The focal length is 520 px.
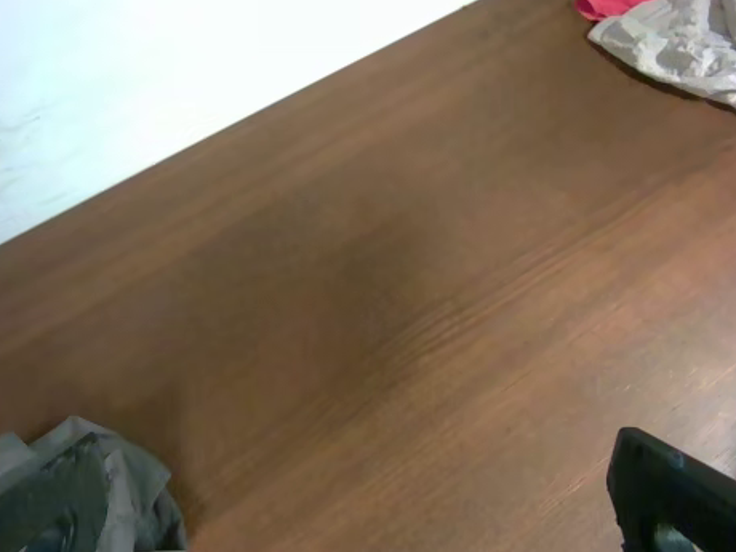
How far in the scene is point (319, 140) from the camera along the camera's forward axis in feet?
2.226

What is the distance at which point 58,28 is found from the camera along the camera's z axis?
0.491 m

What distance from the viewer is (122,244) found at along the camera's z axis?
0.612m

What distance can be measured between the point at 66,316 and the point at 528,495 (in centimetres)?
51.2

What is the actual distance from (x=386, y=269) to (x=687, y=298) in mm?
318

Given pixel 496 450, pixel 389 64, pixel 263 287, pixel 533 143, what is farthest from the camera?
pixel 389 64

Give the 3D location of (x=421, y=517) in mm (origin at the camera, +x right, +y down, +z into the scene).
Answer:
(47, 212, 456)

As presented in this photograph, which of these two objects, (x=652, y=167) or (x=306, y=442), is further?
(x=652, y=167)

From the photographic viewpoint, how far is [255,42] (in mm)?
632

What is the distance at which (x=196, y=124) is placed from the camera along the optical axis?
665 mm

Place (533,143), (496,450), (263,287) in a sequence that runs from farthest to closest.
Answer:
(533,143), (263,287), (496,450)

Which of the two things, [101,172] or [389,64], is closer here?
[101,172]

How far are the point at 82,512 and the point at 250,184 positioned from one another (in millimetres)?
590

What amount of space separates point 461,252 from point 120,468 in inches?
15.69

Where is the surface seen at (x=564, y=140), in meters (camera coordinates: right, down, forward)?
(0.248, -0.172, 0.659)

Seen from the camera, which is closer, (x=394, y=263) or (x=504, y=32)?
(x=394, y=263)

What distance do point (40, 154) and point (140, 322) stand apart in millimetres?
220

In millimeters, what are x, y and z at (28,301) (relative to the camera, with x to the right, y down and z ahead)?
(-386, 29, 580)

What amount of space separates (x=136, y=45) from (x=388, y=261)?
35.7cm

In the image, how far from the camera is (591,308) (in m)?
0.546

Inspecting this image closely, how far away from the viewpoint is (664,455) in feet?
0.263

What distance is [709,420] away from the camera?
1.591ft

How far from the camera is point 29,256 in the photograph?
61.0 cm
